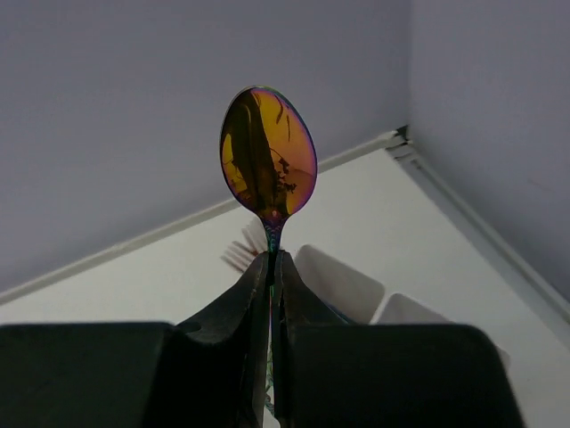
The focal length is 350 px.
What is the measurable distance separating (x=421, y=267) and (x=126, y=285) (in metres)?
0.437

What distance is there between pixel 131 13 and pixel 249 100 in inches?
14.82

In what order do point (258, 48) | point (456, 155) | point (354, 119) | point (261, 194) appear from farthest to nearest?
point (354, 119) → point (456, 155) → point (258, 48) → point (261, 194)

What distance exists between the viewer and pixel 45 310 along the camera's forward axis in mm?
551

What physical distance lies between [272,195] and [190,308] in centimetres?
41.1

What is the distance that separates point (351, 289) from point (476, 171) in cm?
30.5

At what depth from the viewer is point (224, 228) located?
0.581m

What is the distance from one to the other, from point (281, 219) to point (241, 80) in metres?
0.407

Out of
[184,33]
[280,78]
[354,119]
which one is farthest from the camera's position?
[354,119]

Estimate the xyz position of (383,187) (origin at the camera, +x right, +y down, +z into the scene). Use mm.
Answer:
(154, -46, 559)

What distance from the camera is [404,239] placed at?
48.6 cm

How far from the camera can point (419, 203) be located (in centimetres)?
52.2

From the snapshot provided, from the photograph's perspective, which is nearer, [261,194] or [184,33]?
[261,194]

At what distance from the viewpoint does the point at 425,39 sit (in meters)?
0.498

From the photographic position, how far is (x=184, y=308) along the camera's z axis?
0.493m

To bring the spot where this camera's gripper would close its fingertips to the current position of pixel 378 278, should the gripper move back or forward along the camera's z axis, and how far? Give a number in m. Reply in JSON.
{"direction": "forward", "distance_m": 0.306}

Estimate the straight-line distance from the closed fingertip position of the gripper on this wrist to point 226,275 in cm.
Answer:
38.1

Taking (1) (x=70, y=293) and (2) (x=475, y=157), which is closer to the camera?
(2) (x=475, y=157)

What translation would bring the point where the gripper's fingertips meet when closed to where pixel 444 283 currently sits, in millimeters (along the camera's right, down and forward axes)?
(199, 63, 281)

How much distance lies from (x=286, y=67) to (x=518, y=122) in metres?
0.298

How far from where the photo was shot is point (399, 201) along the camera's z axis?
21.01 inches

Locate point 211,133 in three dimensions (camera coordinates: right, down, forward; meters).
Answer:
(-0.112, -0.124, 0.523)

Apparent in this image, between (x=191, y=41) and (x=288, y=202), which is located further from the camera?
(x=191, y=41)

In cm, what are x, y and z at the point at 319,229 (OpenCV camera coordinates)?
(4.9, 2.0, 53.3)

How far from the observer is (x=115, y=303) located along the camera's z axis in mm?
527

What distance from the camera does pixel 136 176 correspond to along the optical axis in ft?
1.749

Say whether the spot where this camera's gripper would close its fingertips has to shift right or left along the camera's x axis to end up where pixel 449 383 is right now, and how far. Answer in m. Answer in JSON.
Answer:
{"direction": "right", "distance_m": 0.019}
